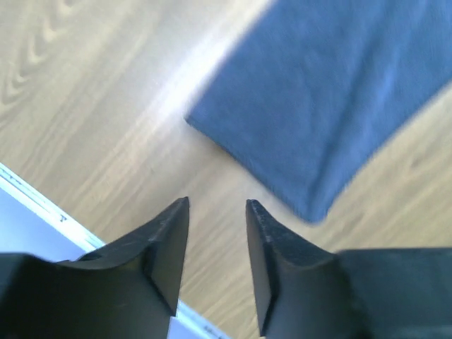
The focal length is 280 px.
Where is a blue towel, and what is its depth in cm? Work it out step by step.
Pixel: (327, 75)
Edge pixels: (266, 14), (395, 129)
Apparent size = sqrt((395 - 266)^2 + (129 - 14)^2) = 173 px
Real size ≈ 13.3 cm
Depth = focal length * real size / apparent size = 280 * 13.3 / 173 = 21.5 cm
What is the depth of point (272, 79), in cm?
20.8
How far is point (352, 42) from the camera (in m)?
0.198
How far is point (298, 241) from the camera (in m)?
0.088
